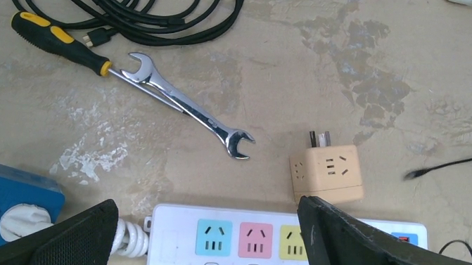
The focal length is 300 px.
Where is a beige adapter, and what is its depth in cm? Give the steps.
Location: (324, 166)
Edge pixels: (291, 173), (358, 162)
Size in the image = sqrt((358 - 291)**2 + (173 - 162)**2) = 68 px
Physical size ~ 6.8 cm
Distance = focal length * physical size / size in the image = 300 * 6.8 / 68 = 30.0 cm
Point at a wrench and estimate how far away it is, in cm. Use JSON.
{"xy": [146, 75], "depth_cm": 32.8}
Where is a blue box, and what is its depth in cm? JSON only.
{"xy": [10, 187], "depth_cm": 22.8}
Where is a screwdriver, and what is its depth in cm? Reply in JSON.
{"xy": [43, 34], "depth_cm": 29.7}
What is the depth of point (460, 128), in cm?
39.5
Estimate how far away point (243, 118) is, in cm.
34.7
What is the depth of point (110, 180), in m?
0.31
